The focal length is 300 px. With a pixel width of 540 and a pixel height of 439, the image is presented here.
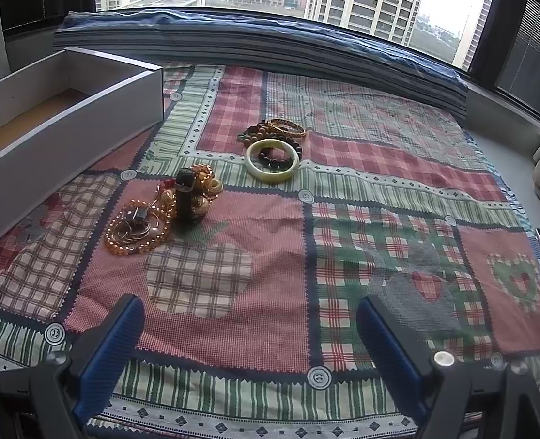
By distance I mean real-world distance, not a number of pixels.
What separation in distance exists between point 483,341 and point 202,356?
0.331m

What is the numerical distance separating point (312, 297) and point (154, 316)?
15.9cm

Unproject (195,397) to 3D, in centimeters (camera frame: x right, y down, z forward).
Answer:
(-5.9, 14.8, 21.1)

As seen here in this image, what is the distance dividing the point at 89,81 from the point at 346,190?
53.7 centimetres

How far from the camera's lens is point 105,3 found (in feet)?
2.134

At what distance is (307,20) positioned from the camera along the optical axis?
0.693 m

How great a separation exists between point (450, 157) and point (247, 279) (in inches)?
20.97

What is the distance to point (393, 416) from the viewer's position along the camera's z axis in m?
0.212

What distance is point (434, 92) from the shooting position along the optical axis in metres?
0.682

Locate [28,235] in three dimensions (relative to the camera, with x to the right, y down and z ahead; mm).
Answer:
(-298, 22, 280)

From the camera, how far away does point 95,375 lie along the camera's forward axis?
6.5 centimetres

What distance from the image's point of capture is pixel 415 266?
0.346 meters

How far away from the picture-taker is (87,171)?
0.368 m

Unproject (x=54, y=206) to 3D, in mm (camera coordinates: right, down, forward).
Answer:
(-282, -15, 315)

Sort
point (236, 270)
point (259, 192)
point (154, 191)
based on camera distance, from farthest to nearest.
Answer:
point (259, 192) → point (154, 191) → point (236, 270)

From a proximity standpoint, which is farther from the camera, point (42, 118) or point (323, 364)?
point (42, 118)

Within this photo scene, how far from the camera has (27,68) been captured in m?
0.392

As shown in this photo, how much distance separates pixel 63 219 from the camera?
29.8 centimetres

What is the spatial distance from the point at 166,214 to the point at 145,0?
785 mm

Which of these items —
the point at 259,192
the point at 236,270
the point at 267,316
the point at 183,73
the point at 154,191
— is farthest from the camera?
the point at 183,73

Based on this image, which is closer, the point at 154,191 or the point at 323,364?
the point at 323,364

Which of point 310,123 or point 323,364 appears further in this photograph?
point 310,123

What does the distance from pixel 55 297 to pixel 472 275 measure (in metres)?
0.521
